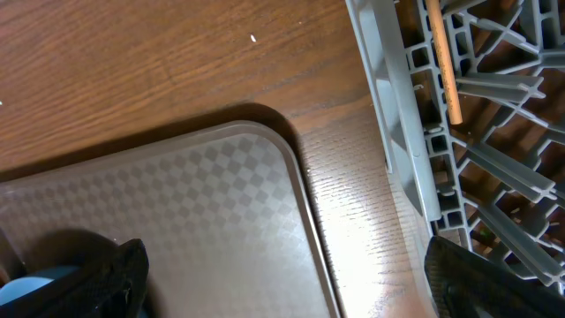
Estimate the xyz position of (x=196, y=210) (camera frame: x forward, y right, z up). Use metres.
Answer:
(0.299, -0.087, -0.055)

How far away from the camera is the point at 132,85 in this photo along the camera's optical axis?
273mm

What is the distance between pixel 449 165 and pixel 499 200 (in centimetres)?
5.9

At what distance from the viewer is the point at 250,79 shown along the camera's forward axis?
9.86 inches

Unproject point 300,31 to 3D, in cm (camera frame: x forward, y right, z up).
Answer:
(23.1, 1.7, 10.2)

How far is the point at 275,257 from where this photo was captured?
298mm

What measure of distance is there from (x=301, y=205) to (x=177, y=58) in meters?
0.18

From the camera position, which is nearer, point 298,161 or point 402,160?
point 402,160

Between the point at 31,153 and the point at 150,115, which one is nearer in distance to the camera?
the point at 150,115

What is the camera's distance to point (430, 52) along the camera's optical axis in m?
0.20

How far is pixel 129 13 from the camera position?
253 mm

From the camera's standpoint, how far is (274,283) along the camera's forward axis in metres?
0.31

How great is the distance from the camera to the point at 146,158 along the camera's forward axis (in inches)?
11.45

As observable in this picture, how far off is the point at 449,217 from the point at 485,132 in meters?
0.07

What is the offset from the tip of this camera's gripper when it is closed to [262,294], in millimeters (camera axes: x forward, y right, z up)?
(221, -19, -117)

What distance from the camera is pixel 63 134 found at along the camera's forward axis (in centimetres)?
30.6

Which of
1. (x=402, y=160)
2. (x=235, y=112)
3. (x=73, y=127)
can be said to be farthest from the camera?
(x=73, y=127)

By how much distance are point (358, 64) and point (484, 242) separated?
0.19 m

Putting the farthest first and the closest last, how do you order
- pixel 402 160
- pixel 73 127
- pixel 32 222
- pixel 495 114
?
pixel 32 222 → pixel 73 127 → pixel 495 114 → pixel 402 160

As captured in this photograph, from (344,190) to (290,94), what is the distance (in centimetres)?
10.0

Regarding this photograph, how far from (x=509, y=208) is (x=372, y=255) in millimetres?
123

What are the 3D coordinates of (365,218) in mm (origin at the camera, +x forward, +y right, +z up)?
(269, 80, -57)

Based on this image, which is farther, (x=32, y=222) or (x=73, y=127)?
(x=32, y=222)

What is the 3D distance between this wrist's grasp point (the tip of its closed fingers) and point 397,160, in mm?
120

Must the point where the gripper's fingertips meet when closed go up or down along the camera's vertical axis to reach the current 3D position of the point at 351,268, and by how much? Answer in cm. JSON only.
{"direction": "down", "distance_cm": 7.7}

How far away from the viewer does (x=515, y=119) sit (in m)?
0.22

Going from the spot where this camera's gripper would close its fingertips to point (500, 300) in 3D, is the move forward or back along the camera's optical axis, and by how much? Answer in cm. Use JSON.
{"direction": "back", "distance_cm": 3.0}
